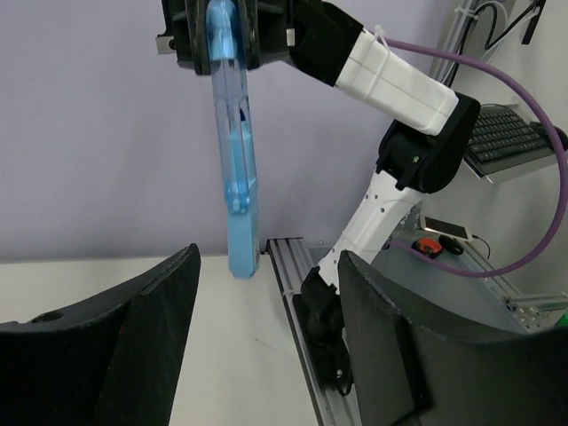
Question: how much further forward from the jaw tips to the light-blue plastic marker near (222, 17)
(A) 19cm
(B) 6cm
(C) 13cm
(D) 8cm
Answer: (B) 6cm

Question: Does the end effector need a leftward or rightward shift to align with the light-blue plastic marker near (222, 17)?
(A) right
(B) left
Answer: (B) left

